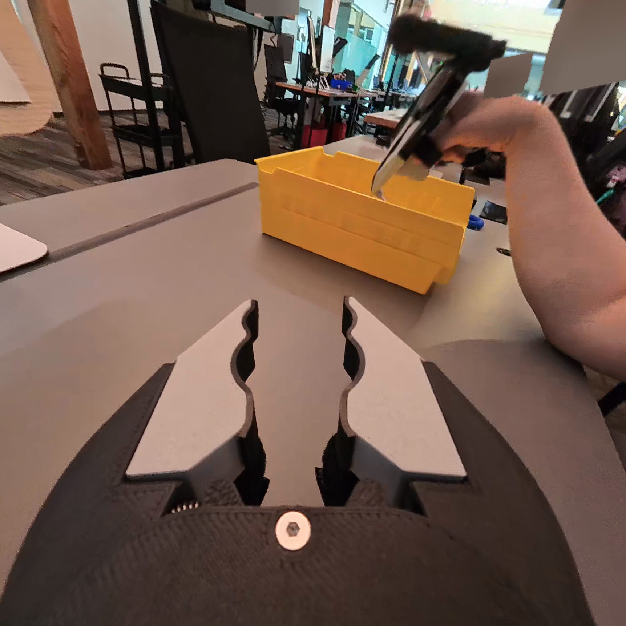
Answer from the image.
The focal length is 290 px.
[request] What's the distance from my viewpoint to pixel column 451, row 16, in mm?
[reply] 5296 mm
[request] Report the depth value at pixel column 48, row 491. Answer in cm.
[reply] 15.8 cm
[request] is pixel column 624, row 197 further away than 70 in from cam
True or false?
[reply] true
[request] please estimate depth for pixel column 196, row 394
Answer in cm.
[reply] 8.0 cm
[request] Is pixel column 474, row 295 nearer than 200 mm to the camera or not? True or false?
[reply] false
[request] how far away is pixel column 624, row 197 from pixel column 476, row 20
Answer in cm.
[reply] 406.3 cm
